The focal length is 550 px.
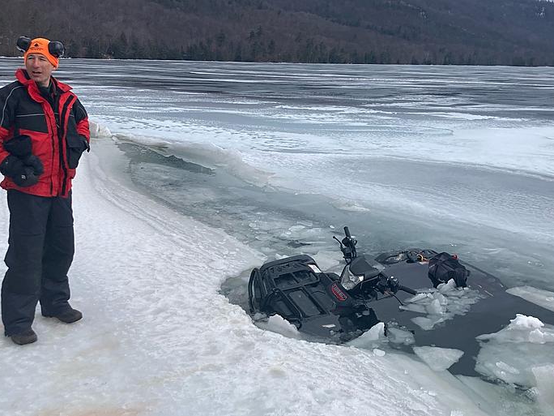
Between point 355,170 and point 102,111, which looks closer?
point 355,170

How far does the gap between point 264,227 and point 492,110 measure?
52.5 feet

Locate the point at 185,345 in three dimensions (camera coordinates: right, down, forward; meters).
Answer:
(-0.56, 0.85, 3.45)

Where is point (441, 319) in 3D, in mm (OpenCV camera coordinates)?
(1278, 871, 4252)

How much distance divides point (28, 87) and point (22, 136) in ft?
0.90

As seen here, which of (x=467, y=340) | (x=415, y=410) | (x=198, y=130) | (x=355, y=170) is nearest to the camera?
(x=415, y=410)

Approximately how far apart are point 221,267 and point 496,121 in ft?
44.6

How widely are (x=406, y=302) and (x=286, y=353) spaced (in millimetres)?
1484

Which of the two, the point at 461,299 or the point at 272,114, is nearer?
the point at 461,299

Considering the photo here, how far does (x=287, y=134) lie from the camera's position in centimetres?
1335

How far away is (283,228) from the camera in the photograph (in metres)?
6.31

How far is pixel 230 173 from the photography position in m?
9.15

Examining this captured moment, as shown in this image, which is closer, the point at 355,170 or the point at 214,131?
the point at 355,170

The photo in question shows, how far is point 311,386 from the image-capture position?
305 centimetres

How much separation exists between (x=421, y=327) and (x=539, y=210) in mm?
3824

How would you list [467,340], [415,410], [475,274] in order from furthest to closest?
[475,274]
[467,340]
[415,410]

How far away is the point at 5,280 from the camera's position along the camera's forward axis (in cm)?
327

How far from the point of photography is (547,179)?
8653 mm

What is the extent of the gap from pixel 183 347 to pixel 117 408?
0.67 meters

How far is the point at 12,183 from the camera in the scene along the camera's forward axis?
310 centimetres

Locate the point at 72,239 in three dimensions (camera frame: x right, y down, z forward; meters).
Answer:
(-1.26, 0.19, 3.47)

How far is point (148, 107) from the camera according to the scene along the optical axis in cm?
1866

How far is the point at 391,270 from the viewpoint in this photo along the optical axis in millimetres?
4912
